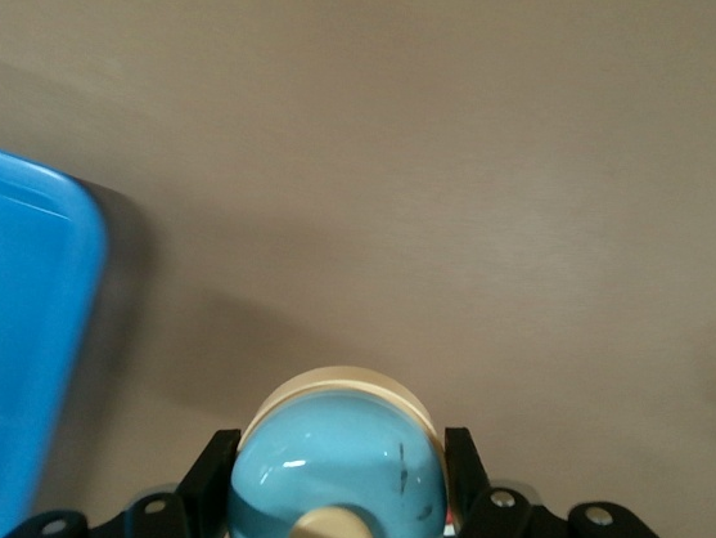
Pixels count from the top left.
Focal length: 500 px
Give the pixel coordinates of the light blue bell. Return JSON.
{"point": [345, 465]}
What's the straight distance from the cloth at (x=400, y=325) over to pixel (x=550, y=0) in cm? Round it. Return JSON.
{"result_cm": null}
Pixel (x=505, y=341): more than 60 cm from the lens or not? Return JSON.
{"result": false}
